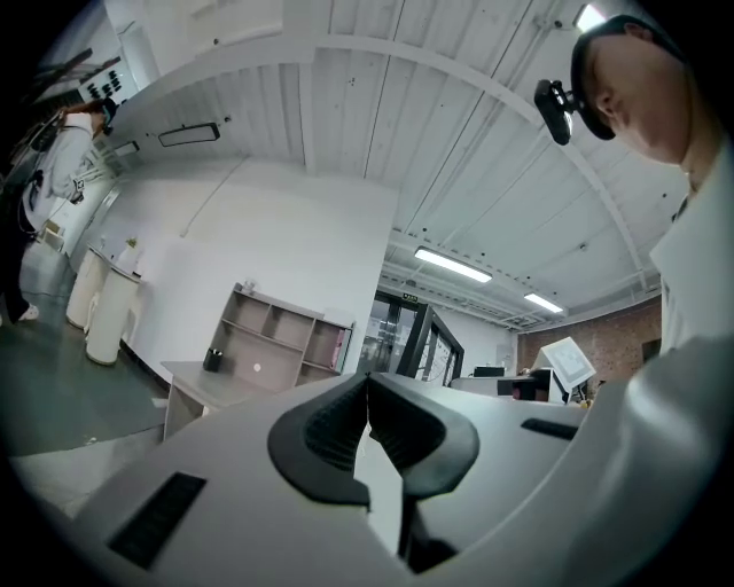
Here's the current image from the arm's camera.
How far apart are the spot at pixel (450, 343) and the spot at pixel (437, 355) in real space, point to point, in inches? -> 1.4
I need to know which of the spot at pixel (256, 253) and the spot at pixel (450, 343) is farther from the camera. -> spot at pixel (256, 253)
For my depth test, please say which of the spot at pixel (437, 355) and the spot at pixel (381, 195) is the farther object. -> spot at pixel (381, 195)
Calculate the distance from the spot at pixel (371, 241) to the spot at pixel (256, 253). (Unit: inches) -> 12.5
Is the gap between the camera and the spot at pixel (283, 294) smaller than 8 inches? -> no
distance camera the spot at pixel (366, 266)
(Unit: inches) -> 18.9
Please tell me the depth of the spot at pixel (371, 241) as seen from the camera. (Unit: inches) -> 19.8
